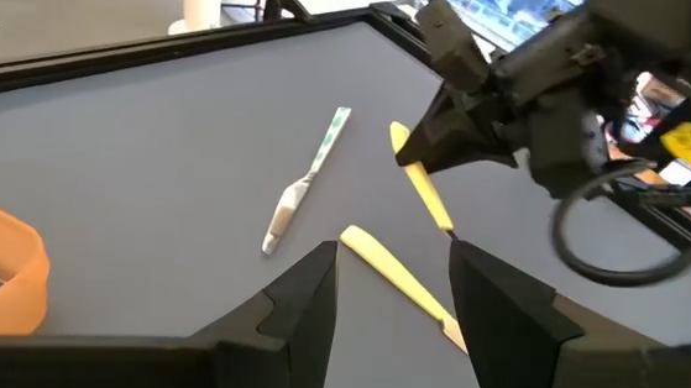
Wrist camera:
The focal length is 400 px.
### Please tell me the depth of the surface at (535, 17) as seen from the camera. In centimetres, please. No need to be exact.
297 centimetres.

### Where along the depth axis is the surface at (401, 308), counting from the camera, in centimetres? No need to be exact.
33 centimetres.

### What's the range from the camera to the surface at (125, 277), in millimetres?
281 millimetres.

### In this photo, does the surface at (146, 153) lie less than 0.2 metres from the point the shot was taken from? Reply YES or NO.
NO.

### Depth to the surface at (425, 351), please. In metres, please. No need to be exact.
0.31 metres.

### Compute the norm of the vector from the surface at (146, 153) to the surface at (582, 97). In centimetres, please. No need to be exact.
34 centimetres.

